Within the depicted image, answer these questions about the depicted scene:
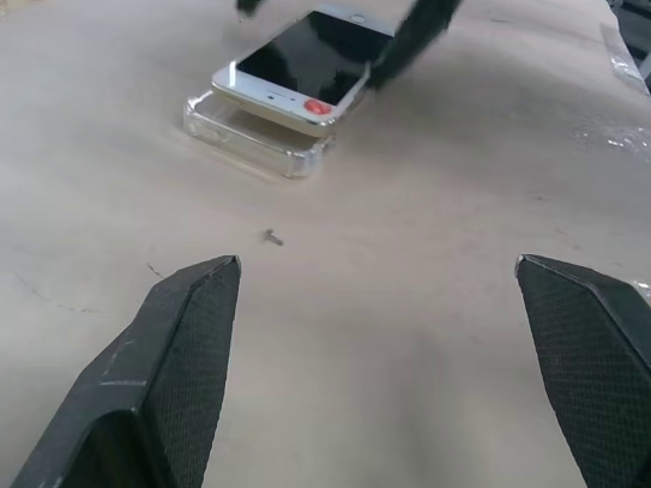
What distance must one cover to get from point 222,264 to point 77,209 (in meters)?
0.074

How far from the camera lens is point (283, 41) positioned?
220mm

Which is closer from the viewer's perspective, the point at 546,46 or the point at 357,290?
the point at 357,290

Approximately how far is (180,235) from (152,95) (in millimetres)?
86

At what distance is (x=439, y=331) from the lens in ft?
0.433

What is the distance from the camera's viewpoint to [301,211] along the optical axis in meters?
0.161

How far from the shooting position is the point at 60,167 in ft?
0.508

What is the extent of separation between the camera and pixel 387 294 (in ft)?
0.458

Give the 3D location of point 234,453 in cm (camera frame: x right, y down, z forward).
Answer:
(-1.9, 4.4, 9.9)

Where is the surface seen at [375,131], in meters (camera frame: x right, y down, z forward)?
(0.022, -0.049, 0.206)

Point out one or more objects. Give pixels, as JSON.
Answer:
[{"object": "clear plastic phone case", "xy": [247, 137]}]

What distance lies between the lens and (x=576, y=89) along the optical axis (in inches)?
11.07

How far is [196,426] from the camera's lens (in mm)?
73

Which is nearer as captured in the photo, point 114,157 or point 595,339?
point 595,339

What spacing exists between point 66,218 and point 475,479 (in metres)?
0.129

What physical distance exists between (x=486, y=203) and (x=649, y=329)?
0.120 meters

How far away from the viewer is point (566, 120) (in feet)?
0.811

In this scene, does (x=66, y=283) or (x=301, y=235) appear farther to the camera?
(x=301, y=235)
